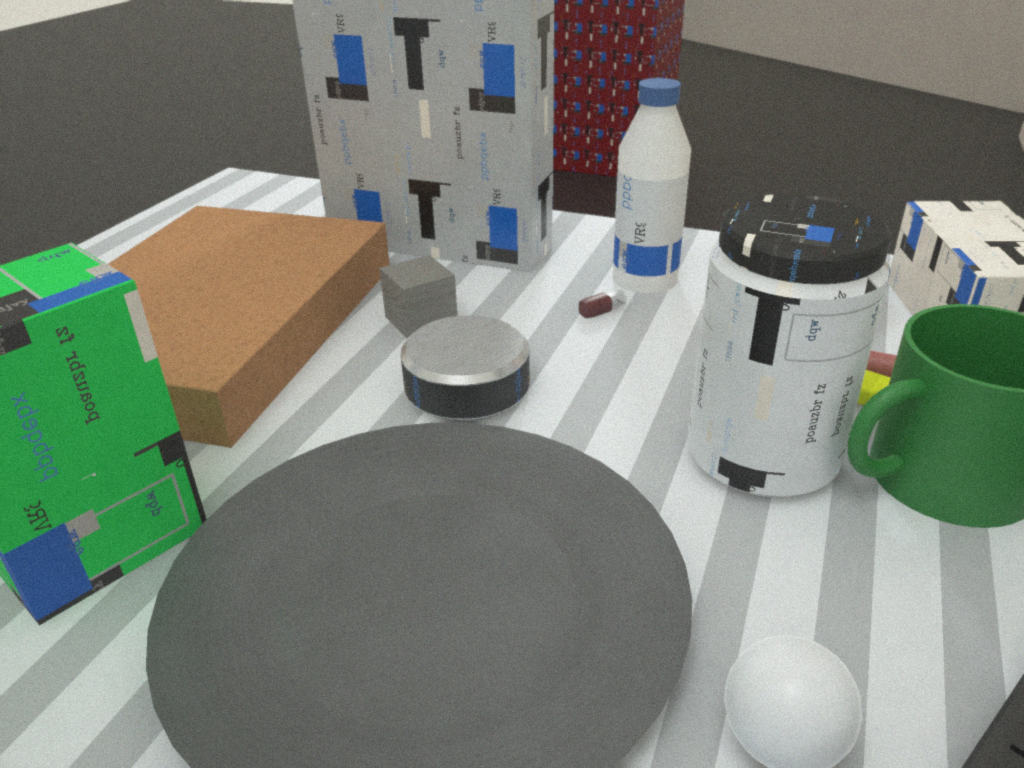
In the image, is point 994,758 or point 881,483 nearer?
point 994,758

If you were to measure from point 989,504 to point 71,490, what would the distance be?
459mm

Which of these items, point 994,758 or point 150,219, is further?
point 150,219

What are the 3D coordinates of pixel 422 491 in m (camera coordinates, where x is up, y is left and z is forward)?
(-0.061, 0.051, 0.473)

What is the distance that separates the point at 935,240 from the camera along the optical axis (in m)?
0.599

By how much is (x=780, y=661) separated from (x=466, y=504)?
0.198 m

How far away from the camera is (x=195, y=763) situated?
1.070ft

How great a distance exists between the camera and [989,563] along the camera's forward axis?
16.75 inches

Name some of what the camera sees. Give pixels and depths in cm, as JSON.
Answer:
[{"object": "jar", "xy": [785, 341], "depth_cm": 40.9}, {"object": "mug", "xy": [951, 418], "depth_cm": 42.2}]

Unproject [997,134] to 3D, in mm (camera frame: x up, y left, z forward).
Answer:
(892, -1735, 2980)

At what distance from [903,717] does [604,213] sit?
219.3 cm

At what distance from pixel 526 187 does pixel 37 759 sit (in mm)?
498

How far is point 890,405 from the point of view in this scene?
423mm

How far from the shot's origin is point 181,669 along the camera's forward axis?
365 mm

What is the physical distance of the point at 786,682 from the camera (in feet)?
1.023

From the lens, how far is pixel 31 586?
15.46 inches

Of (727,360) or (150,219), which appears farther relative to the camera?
(150,219)

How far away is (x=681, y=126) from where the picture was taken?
2.041ft
